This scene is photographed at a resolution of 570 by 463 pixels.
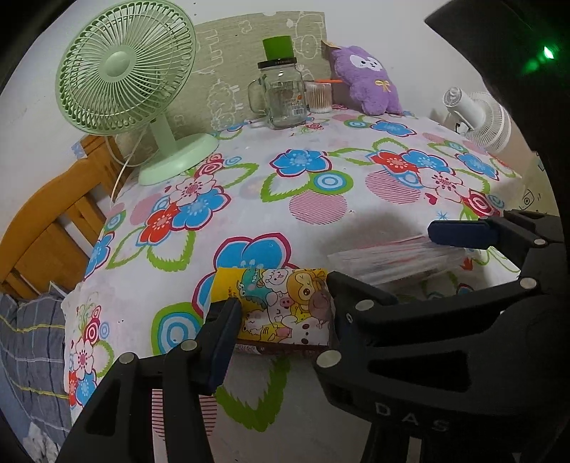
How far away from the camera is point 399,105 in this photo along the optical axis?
38.6 centimetres

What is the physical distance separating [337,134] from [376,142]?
0.221ft

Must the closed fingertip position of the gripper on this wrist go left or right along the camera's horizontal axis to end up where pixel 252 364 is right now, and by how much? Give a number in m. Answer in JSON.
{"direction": "left", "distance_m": 0.020}

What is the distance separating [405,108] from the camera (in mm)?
549

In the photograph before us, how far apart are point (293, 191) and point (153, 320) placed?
178mm

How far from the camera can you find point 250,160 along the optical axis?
0.287 metres

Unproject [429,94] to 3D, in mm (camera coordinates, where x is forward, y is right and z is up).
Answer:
(522, 520, 562)

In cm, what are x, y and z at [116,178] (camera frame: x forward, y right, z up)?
(37.2, -39.3, 16.3)

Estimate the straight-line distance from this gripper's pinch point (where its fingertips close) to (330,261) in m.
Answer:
0.046

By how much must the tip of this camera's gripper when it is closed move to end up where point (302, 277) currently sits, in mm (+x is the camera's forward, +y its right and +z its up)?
(-8, 9, 18)

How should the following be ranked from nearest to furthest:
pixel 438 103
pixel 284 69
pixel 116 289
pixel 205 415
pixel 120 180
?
pixel 205 415 < pixel 116 289 < pixel 284 69 < pixel 120 180 < pixel 438 103

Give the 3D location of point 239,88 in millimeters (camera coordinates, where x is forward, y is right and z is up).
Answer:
(393, -109, 364)

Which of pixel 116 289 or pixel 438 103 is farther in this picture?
pixel 438 103

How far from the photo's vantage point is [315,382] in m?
0.104

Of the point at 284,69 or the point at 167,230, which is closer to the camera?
the point at 167,230

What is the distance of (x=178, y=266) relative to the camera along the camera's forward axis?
17.4 cm

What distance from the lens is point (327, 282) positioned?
113 millimetres

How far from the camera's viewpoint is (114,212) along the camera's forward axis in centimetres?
27.7

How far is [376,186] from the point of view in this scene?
0.208 metres

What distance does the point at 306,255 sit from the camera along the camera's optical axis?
0.163 metres

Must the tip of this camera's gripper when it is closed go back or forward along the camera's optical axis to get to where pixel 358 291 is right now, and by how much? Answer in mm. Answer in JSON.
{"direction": "back", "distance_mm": 41}

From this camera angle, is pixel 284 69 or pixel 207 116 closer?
pixel 284 69

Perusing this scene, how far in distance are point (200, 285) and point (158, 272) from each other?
52mm

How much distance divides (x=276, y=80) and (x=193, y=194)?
25.0 cm

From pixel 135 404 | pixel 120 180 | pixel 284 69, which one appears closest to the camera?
pixel 135 404

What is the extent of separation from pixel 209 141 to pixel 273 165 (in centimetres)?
17.8

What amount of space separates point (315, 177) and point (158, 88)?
24.5 cm
